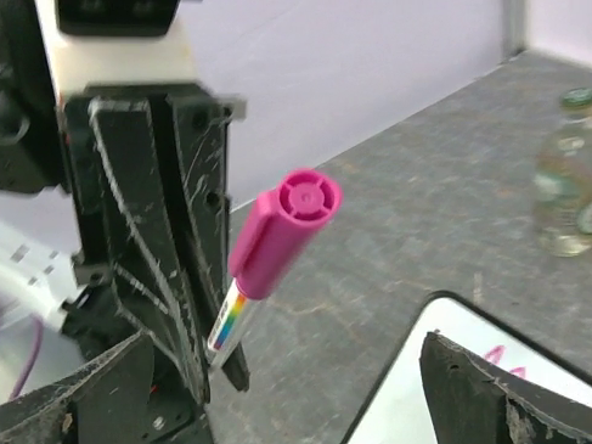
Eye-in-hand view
Straight-line range from the fingertips to the magenta marker: 6 centimeters.
